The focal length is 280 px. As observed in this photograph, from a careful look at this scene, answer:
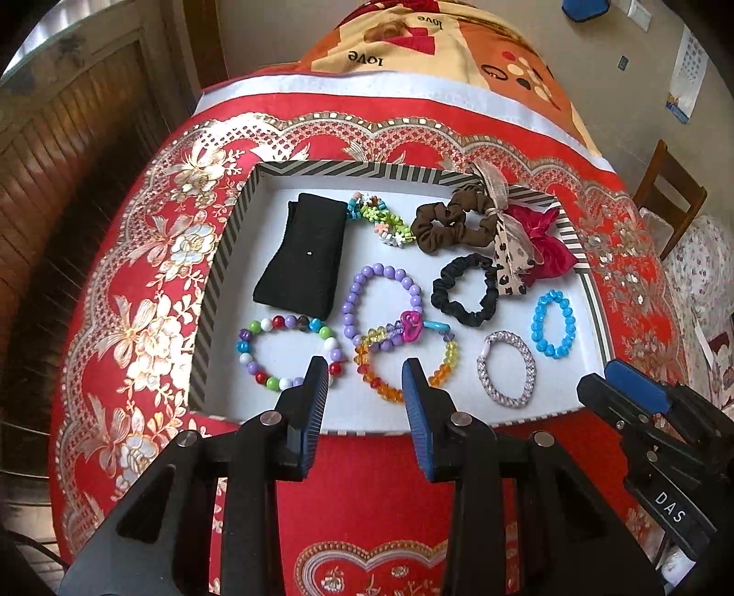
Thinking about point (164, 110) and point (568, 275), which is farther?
point (164, 110)

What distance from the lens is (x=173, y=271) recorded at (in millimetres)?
225

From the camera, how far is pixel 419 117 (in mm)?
293

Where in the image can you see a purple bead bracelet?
[390,274]

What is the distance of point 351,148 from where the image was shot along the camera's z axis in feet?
0.934

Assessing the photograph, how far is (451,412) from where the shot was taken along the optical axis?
0.084 meters

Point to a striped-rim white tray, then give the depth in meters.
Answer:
(220,271), 0.196 meters

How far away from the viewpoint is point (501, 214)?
0.223m

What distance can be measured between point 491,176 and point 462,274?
96 mm

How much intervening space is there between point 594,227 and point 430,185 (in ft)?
0.891

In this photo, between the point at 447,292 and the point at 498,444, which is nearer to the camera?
the point at 498,444

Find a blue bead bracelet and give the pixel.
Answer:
[550,325]

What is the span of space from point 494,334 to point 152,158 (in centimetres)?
47.7

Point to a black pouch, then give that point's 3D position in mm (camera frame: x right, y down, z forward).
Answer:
(302,256), at (-44, -32, 202)

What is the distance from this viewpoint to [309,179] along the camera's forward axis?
0.262 meters

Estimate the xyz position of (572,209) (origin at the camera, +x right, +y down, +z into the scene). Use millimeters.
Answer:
(294, -129, 304)

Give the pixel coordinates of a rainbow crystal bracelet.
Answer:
[440,372]

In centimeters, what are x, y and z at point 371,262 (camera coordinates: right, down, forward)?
(0.7, -3.3, 23.8)

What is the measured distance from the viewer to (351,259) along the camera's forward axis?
0.237 metres

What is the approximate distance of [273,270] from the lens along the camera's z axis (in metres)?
0.198

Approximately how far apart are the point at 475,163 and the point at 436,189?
0.172 ft

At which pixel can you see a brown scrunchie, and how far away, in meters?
(440,229), 0.234 meters

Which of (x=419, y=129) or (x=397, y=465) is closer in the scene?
(x=397, y=465)
